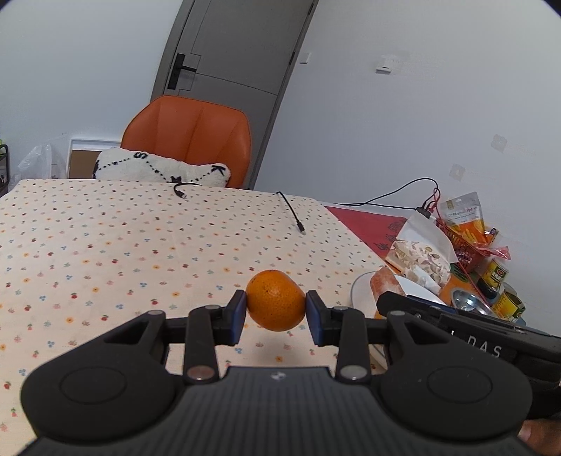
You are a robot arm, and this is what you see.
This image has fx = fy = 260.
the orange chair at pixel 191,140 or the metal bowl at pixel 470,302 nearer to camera The metal bowl is the nearer one.
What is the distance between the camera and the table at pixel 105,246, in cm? 27.7 centimetres from the camera.
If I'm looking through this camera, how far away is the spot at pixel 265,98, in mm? That's 1651 millimetres.
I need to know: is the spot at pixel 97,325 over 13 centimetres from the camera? Yes
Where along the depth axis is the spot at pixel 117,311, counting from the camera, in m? 0.208 metres from the camera.
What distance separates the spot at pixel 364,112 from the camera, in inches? Depth: 43.8 inches.
